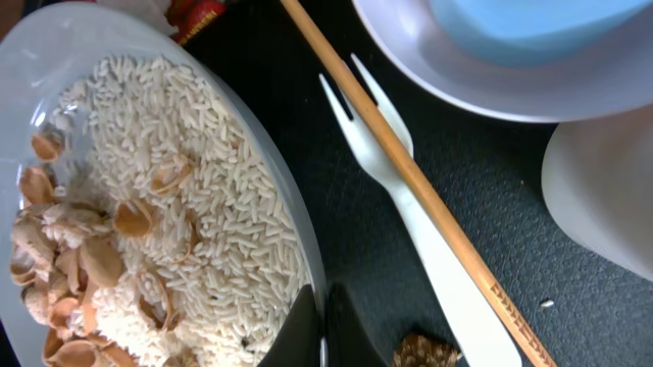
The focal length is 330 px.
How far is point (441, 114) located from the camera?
142mm

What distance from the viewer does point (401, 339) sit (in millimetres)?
164

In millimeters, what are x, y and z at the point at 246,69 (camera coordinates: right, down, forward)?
(-40, -56, 162)

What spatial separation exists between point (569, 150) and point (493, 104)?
0.045 metres

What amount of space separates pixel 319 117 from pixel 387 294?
0.092m

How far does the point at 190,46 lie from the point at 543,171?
0.570 feet

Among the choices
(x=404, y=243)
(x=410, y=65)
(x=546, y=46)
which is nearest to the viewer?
(x=410, y=65)

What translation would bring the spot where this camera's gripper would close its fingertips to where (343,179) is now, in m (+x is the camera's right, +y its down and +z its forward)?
(0.008, -0.036, 0.063)

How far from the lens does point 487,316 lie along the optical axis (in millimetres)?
144

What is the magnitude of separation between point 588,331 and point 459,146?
97 mm

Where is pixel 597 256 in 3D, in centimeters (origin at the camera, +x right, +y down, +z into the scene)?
(11.1, 2.9, 13.4)

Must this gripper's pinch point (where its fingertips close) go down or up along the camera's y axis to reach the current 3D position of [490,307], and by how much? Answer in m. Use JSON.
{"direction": "down", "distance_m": 0.020}

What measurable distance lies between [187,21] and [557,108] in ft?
0.522

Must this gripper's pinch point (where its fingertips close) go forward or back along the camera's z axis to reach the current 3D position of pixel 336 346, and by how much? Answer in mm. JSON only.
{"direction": "back", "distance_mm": 34}

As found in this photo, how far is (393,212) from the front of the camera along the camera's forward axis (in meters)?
0.154

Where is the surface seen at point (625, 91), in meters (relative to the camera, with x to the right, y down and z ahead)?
(0.081, -0.026, 0.090)

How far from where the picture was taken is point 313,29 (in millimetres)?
130

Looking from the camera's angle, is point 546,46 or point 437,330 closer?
point 546,46

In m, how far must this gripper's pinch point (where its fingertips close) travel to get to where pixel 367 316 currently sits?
0.082

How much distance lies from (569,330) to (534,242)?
1.68 inches

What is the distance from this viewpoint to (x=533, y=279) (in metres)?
0.143

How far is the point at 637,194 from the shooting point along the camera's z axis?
0.291 ft

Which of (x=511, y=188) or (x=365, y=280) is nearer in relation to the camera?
(x=511, y=188)

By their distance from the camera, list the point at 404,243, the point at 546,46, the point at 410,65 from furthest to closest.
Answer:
the point at 404,243 > the point at 546,46 > the point at 410,65

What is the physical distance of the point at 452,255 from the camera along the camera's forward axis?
141mm

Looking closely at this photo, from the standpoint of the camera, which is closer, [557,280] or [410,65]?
[410,65]

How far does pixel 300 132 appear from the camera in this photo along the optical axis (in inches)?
6.28
